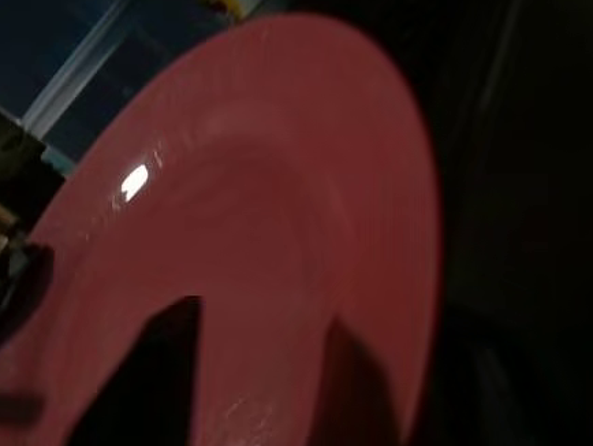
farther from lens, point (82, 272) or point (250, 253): Point (82, 272)
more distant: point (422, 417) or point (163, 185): Point (163, 185)
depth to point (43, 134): 55 cm
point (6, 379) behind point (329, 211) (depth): 9 cm
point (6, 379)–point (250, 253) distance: 14 cm
